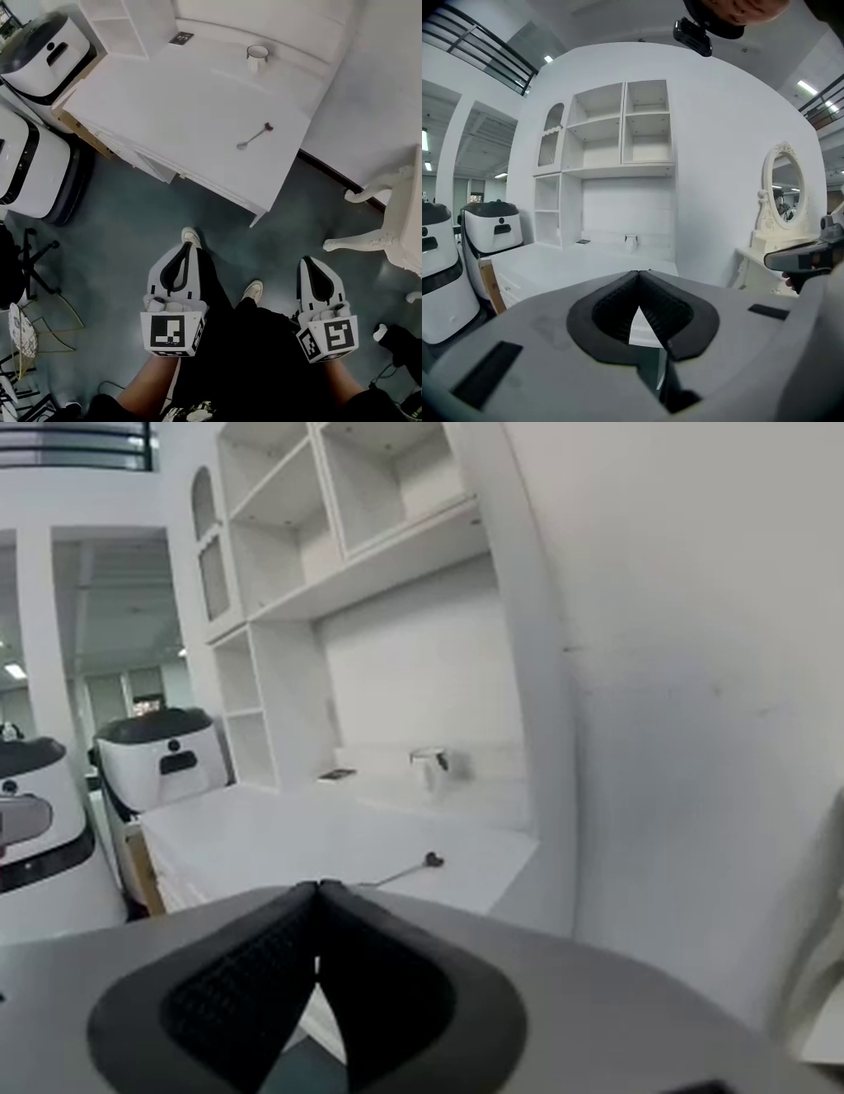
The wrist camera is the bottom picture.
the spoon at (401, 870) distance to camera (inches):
20.7
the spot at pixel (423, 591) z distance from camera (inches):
32.1
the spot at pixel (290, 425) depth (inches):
29.7
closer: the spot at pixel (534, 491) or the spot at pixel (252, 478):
spot at pixel (534, 491)
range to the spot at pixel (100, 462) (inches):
48.9
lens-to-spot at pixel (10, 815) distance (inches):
4.7
